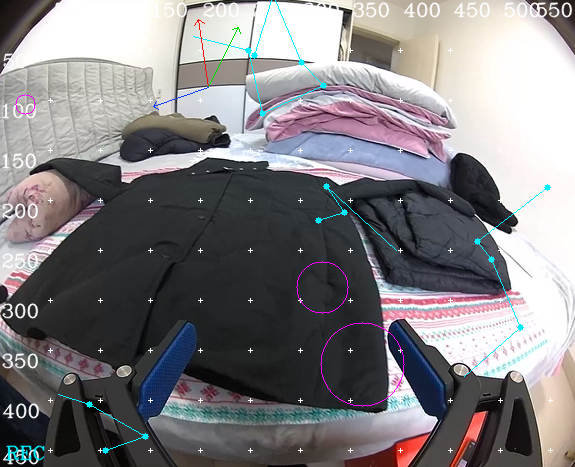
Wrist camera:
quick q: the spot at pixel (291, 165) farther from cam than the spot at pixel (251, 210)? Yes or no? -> Yes.
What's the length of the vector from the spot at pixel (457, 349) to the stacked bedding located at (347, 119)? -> 82.7 centimeters.
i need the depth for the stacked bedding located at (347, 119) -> 79.3 centimeters.
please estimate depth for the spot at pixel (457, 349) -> 21.7 centimeters.
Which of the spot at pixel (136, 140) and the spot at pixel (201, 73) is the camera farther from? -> The spot at pixel (201, 73).
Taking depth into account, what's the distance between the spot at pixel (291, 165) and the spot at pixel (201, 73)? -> 188.1 centimeters.
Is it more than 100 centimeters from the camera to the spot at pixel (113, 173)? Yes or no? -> No.
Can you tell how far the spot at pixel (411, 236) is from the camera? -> 34.2 centimeters.
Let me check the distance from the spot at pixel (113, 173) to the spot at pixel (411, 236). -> 75.7 centimeters.
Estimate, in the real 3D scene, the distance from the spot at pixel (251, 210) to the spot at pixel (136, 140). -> 86.2 centimeters.
